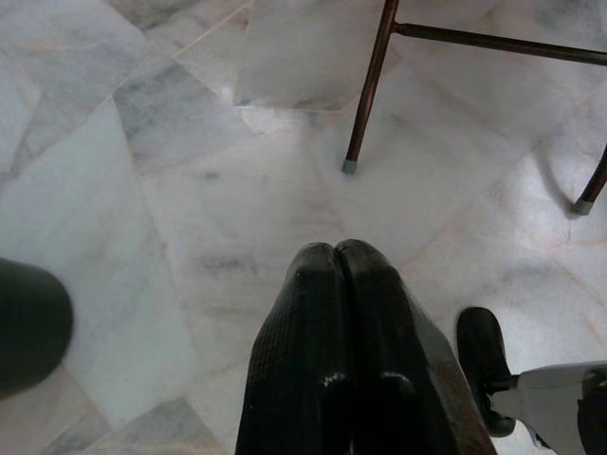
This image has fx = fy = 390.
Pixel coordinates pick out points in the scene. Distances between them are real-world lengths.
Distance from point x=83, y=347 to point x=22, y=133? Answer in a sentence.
It's about 44.4 cm.
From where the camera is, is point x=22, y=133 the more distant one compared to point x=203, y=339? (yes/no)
yes
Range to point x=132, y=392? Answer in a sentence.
The camera is 64.8 cm from point x=132, y=392.
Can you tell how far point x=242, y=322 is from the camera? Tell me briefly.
65.9 cm.
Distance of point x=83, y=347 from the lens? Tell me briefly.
Looks like 67.1 cm.
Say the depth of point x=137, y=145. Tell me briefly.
Approximately 74.1 cm.
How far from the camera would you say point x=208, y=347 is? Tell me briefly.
Estimated at 65.3 cm.
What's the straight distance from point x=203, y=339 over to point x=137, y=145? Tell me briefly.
Around 38.8 cm, point to point.
